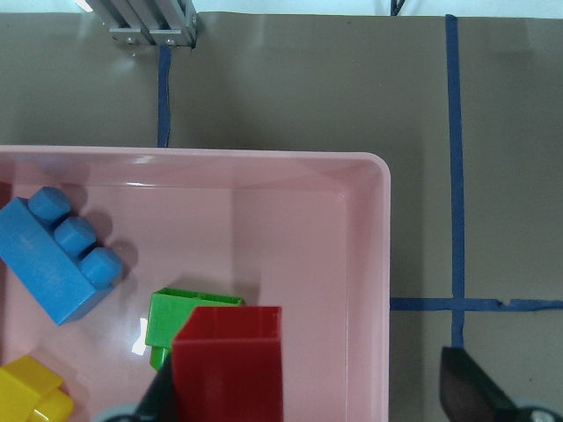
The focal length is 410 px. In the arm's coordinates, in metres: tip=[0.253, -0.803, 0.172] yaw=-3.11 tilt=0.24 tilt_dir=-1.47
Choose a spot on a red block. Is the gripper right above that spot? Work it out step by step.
Red block: pixel (228, 366)
Where the gripper would land: (303, 310)
Error right in the image ≈ -0.027 m
Error up in the image ≈ 0.007 m (as if seen from straight overhead; perspective puts the point's pixel below the landing spot)
Image right, in the arm's axes = (cos(yaw), sin(yaw)) = (cos(-3.11), sin(-3.11)) = (-1.000, -0.032)
Image up, in the arm's axes = (-sin(yaw), cos(yaw)) = (0.032, -1.000)
Move = error right × image right + error up × image up = -0.027 × (-1.000, -0.032) + 0.007 × (0.032, -1.000) = (0.027, -0.006) m
Target = tip + move = (0.253, -0.803) + (0.027, -0.006) = (0.280, -0.809) m
Length of the move = √(0.027² + (-0.006)²) = 0.028 m
Lined up (within 0.02 m)? 0.028 ≥ 0.02, so no
